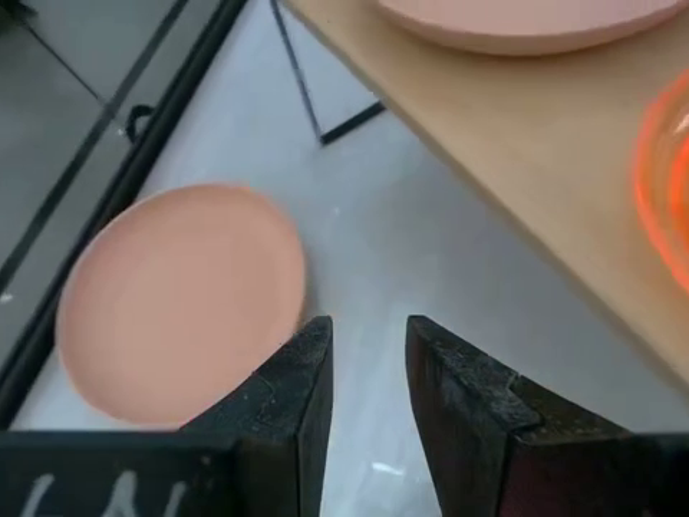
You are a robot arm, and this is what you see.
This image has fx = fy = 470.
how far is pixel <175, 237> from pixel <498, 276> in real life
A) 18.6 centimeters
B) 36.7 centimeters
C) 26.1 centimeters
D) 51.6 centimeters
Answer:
C)
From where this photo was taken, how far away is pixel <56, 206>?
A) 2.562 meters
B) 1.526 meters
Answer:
B)
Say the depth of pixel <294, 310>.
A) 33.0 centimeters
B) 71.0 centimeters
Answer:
A)
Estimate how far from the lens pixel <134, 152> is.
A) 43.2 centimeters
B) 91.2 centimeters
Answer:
A)
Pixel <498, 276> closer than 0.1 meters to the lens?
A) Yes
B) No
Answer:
B)
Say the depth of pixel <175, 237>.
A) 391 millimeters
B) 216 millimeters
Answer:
A)
